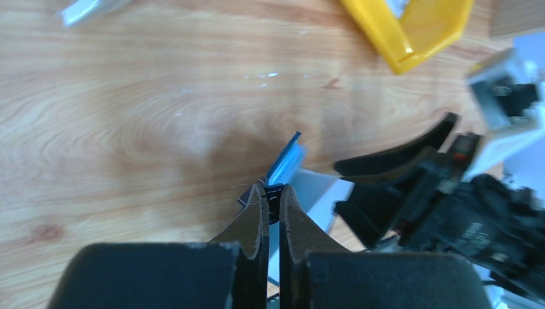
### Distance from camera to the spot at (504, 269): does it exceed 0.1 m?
Yep.

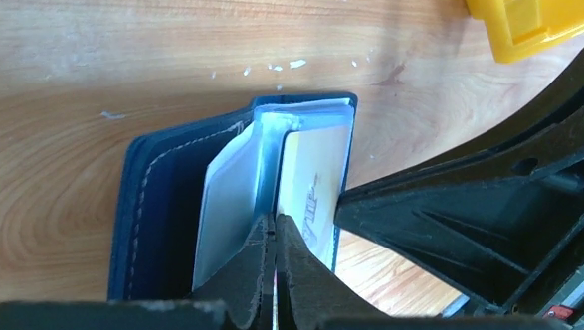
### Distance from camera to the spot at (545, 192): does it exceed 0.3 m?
Nope.

